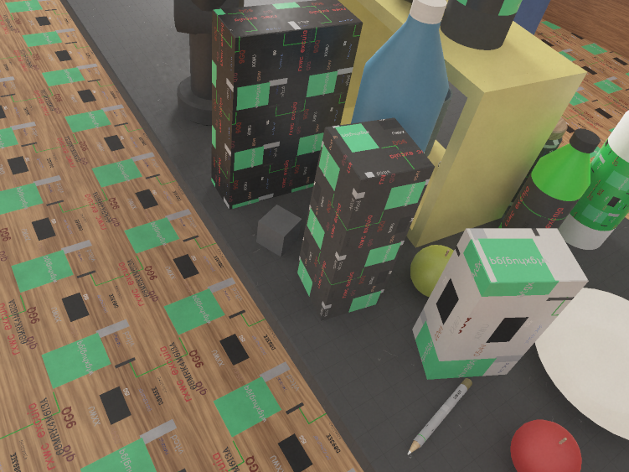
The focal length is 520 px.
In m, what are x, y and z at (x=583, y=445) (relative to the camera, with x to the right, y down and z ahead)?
(0.278, 0.216, 0.531)

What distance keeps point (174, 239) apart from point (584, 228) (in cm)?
108.7

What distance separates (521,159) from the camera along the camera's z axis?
650mm

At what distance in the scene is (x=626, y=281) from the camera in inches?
27.58

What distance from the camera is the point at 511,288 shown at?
0.44 meters

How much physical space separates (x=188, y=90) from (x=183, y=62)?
14.4 cm

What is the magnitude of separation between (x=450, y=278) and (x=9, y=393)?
1047mm

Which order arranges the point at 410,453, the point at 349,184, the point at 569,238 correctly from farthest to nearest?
the point at 569,238
the point at 410,453
the point at 349,184

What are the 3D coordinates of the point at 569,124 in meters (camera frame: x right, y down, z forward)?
(1.112, -0.485, 2.223)

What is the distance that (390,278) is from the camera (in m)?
0.64

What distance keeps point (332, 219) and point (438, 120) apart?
326 millimetres

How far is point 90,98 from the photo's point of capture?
1846 millimetres

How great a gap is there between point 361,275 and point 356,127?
0.16 metres

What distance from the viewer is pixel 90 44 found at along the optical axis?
36.36 inches

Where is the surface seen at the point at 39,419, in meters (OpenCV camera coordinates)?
(-0.577, 0.385, 1.097)

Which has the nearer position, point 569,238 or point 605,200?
point 605,200

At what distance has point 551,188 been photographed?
619 mm

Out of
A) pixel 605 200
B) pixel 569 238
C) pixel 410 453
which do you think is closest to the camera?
pixel 410 453

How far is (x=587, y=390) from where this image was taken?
571 mm

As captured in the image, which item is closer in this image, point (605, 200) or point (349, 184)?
point (349, 184)

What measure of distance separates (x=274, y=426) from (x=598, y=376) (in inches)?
29.71

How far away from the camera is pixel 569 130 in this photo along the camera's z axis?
2190 millimetres
